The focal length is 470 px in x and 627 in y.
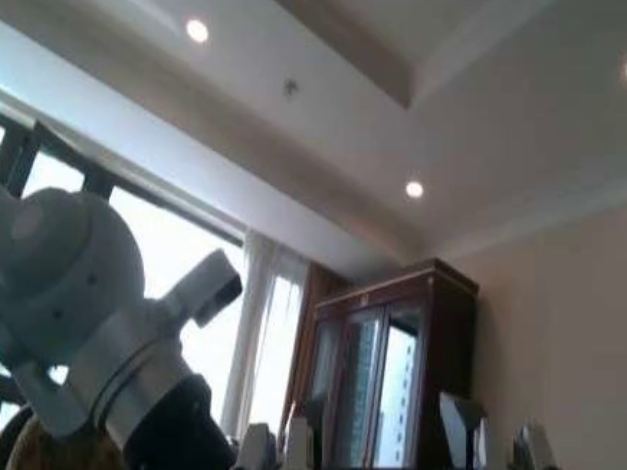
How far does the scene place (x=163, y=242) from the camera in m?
4.21

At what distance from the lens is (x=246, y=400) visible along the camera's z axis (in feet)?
13.46

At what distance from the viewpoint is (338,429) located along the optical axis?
3331mm

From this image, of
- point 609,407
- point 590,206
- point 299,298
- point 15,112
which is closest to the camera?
point 609,407

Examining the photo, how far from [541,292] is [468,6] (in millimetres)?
1327

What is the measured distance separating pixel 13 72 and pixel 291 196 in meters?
1.73

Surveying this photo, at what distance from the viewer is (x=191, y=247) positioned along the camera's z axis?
14.002 ft

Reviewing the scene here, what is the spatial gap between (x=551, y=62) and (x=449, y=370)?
146.1 cm

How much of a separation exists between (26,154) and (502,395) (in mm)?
3650

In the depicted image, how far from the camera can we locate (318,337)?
404.6cm

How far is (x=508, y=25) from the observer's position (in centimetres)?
207.0

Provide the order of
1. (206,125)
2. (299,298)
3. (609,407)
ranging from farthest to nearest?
(299,298)
(206,125)
(609,407)

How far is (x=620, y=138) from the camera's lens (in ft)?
7.62

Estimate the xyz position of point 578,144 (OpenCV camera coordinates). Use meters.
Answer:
(1.452, -0.374, 2.450)

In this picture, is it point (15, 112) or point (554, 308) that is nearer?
point (554, 308)

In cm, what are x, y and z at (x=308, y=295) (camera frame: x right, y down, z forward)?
(-4.1, 44.0, 453.2)

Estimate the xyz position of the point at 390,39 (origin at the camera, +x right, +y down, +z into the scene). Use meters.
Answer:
(0.408, -0.769, 2.464)

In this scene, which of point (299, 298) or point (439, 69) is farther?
point (299, 298)

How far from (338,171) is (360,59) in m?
0.93

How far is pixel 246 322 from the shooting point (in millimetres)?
4241

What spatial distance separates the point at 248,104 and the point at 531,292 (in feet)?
6.41

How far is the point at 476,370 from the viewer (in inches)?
114.84

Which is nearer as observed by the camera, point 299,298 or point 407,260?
point 407,260
